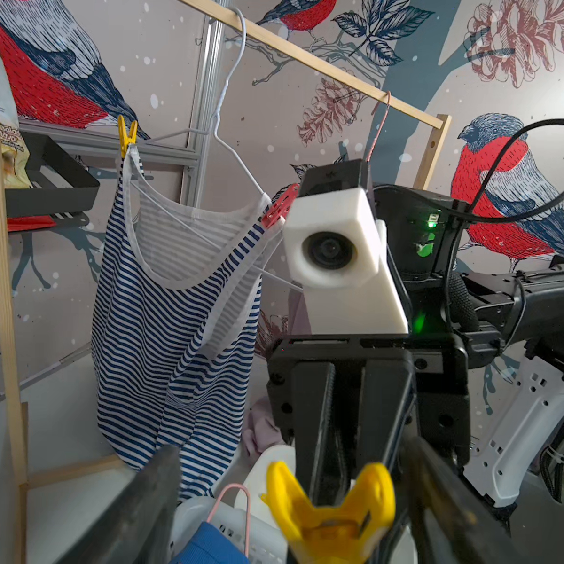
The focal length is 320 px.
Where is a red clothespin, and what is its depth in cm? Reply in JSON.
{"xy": [270, 218], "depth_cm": 33.9}
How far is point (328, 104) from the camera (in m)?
0.709
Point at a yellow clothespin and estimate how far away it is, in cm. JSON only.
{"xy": [330, 535], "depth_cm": 8.1}
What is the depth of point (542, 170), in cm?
61.3
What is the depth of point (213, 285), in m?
0.403
